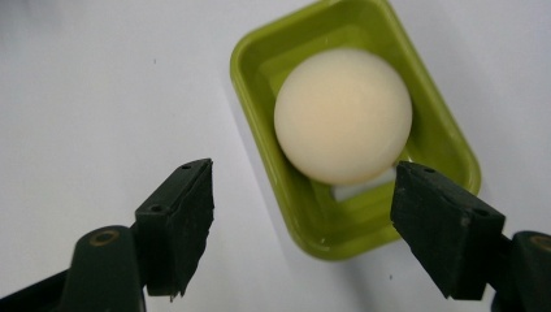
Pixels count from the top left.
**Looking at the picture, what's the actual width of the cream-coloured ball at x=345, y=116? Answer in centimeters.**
6.4 centimeters

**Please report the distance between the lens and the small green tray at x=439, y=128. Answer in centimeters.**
13.3 centimeters

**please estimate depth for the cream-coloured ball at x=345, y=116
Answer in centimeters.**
12.8 centimeters

